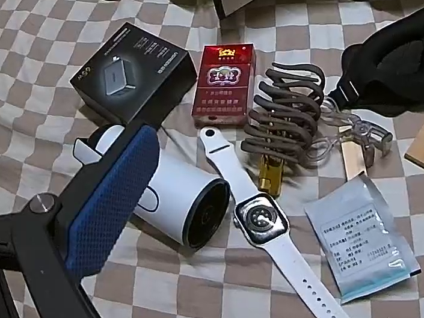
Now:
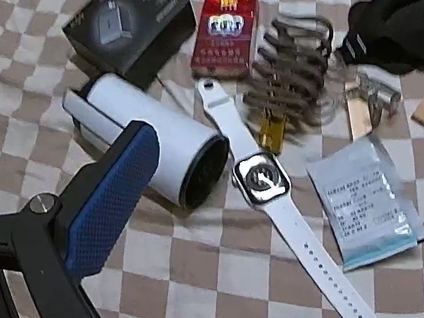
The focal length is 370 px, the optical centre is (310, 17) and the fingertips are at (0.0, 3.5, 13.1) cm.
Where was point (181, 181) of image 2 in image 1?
[184, 221]
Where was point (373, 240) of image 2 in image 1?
[368, 274]
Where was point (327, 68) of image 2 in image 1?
[321, 113]
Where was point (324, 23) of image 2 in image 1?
[315, 72]
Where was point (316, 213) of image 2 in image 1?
[314, 250]
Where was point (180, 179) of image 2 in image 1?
[183, 219]
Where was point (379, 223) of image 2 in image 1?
[373, 258]
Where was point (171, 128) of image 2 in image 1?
[175, 174]
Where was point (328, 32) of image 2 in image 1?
[319, 80]
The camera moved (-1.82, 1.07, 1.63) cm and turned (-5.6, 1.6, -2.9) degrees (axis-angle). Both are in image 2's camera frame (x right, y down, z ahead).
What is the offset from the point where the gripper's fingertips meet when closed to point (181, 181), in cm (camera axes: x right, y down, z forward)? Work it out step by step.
In image 1: (184, 221)
Lens distortion: too large to triangulate
Depth by eye: about 22.2 cm
Right of the camera: about -8.7 cm
Down from the camera: about 11.0 cm
From the fingertips = (right, down, depth) - fingertips = (-8.7, 11.0, 22.2) - (0.0, 3.5, 13.1) = (-8.7, 7.5, 9.1) cm
Is that point where the fingertips would close? no
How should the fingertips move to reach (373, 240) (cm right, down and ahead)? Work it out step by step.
In image 1: (368, 274)
Lens distortion: large, but it has little effect on this depth
Corrected for the turn = (368, 274) rotated by (5.6, -1.6, 2.9) degrees = (343, 225)
Disparity in x = 343 - 373 = -30 px
Pixels from centre = 343 - 310 = 33 px
Depth = (focal length * move right - pixels from centre * move ahead) / disparity = (370 * (-1.82) - 33 * 1.63) / (-30) = (-673.4 - 53.79) / (-30) = -727.19 / (-30) = 24.2 cm
Right of the camera: about 4.8 cm
Down from the camera: about 17.0 cm
From the fingertips = (right, down, depth) - fingertips = (4.8, 17.0, 24.2) - (0.0, 3.5, 13.1) = (4.8, 13.5, 11.1) cm
Is that point where the fingertips would close? no
